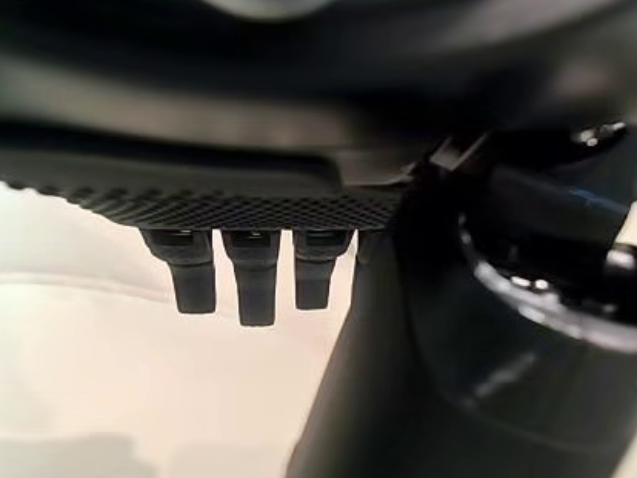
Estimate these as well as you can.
Depth to the spot at (485,401), please.
[A] 6.3 inches [B] 4.2 inches [C] 9.6 inches [D] 2.7 inches
D
Does the spot at (82,283) or the spot at (470,466) sit farther from the camera?
[A] the spot at (82,283) [B] the spot at (470,466)
A
the camera and the spot at (488,357) less than 4.8 inches apart?
[A] Yes [B] No
A
how far is the spot at (282,112) from the spot at (488,357) in real life
[A] 3.9 inches [B] 1.8 inches [C] 8.3 inches
B
Could you tell me how far apart the spot at (531,475) and the spot at (485,401) really are? Measure in inches.
0.6 inches
